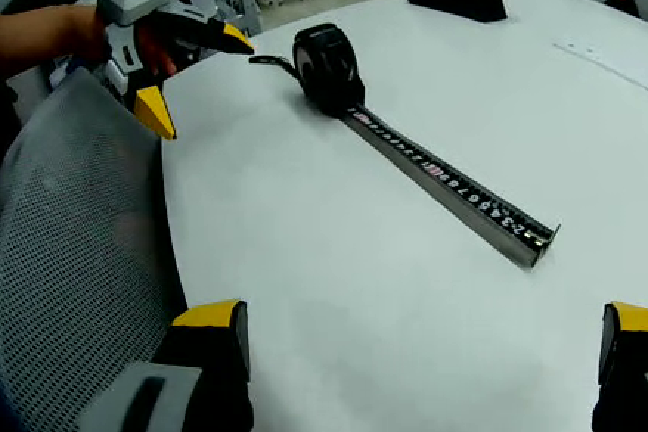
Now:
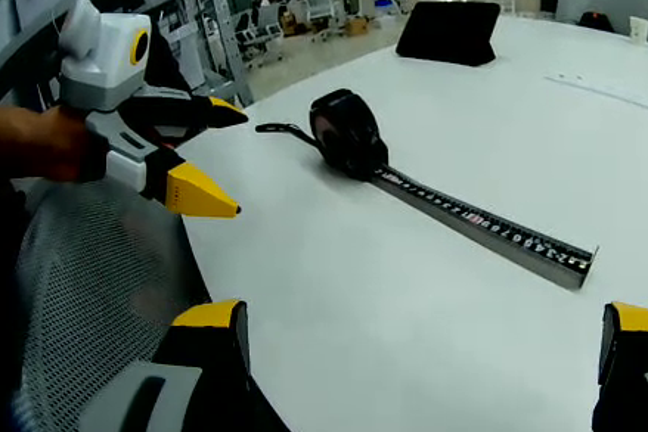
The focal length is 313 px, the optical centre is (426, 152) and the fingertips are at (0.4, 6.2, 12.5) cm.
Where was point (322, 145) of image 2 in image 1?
[301, 77]
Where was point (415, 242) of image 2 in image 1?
[369, 186]
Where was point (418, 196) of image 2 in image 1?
[384, 139]
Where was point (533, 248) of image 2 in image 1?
[489, 212]
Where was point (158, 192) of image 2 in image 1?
[131, 106]
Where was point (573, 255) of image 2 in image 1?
[531, 228]
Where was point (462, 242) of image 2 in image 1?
[419, 195]
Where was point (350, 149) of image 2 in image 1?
[324, 83]
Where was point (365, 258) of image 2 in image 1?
[316, 195]
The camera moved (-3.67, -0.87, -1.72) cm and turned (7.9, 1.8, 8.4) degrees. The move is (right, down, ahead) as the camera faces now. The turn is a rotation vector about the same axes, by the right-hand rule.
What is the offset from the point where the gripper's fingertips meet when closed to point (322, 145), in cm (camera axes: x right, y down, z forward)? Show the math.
Match in image 1: (301, 77)
Lens distortion: too large to triangulate
Estimated depth: about 34.3 cm
Right of the camera: about -11.8 cm
Down from the camera: about -0.8 cm
Offset = (right, down, depth) - fingertips = (-11.8, -0.8, 34.3) - (0.4, 6.2, 12.5) = (-12.2, -7.0, 21.8) cm
Is that point where the fingertips would close? no
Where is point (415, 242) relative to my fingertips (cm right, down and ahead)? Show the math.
Match in image 1: (369, 186)
Lens distortion: small
Corrected for the turn = (369, 186) rotated by (-7.9, -1.8, -8.4) degrees = (366, 240)
Shift in x = 366 - 415 = -49 px
Pixels from centre = 366 - 426 = -60 px
Depth = (focal length * move right - pixels from centre * move ahead) / shift = (313 * (-3.67) - (-60) * (-1.72)) / (-49) = (-1148.71 - 103.2) / (-49) = -1251.91 / (-49) = 25.5 cm
Right of the camera: about -0.9 cm
Down from the camera: about 7.6 cm
Offset = (right, down, depth) - fingertips = (-0.9, 7.6, 25.5) - (0.4, 6.2, 12.5) = (-1.3, 1.4, 13.0) cm
Is that point where the fingertips would close? no
